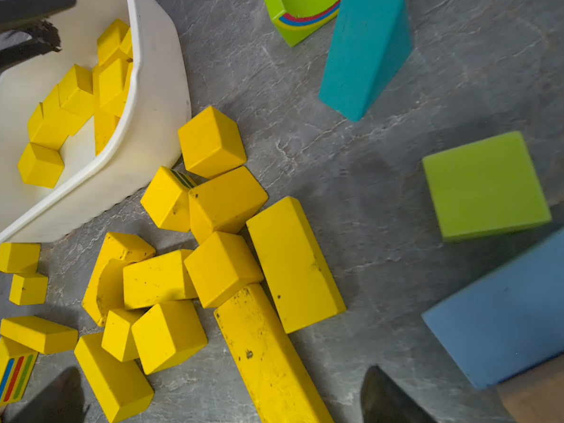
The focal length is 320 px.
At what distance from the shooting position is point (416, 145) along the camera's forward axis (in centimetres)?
16.9

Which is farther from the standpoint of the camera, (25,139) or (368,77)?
(25,139)

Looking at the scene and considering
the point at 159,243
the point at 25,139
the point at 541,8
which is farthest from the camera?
the point at 25,139

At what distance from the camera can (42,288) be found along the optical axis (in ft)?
0.94

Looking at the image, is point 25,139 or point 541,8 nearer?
point 541,8

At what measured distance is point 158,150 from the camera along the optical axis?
0.20 meters

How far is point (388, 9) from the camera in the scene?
14.7cm

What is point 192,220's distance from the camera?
0.667 ft

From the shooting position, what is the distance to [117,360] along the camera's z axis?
0.692 ft

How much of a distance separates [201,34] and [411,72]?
159 mm

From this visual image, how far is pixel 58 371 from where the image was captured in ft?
0.87

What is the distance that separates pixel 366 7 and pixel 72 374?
0.577 ft

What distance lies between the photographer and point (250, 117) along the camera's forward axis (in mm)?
212

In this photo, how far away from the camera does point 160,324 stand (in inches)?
7.14

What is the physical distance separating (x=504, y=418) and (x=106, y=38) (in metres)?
0.33

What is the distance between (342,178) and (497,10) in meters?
0.10

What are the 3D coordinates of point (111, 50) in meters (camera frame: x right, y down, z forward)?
(-0.142, -0.126, 0.242)

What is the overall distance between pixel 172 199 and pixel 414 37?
155 millimetres

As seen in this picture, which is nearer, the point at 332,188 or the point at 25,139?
the point at 332,188

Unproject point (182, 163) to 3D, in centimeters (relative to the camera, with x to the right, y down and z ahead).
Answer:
(-7.7, -3.4, 23.2)

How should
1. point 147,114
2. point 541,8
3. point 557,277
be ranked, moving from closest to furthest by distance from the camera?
point 557,277, point 541,8, point 147,114

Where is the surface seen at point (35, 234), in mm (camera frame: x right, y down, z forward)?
(-217, 19, 244)

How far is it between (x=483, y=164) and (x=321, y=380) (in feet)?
0.38
